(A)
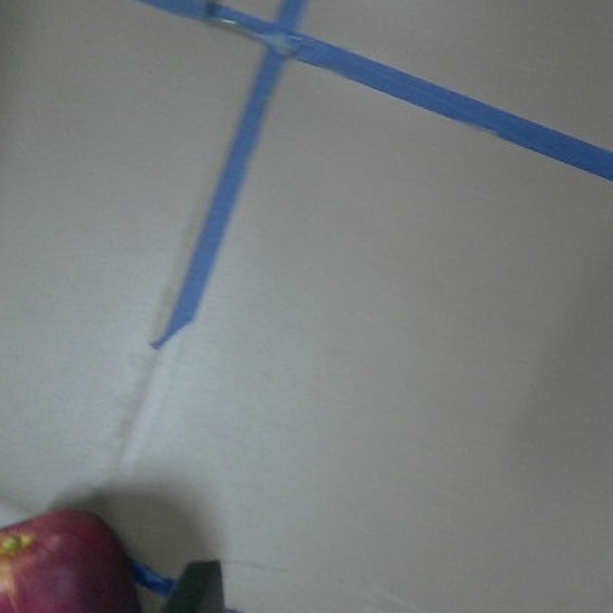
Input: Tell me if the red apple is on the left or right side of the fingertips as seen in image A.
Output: Left
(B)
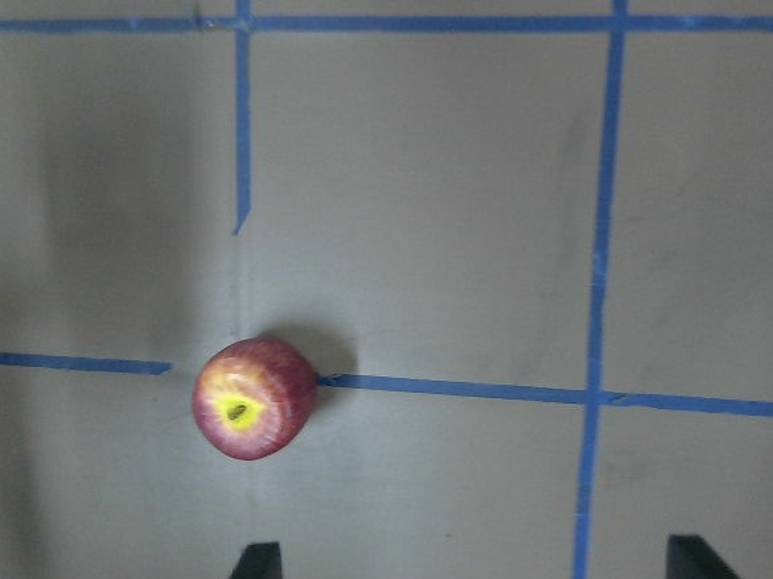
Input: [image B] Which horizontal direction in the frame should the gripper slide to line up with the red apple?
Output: Left
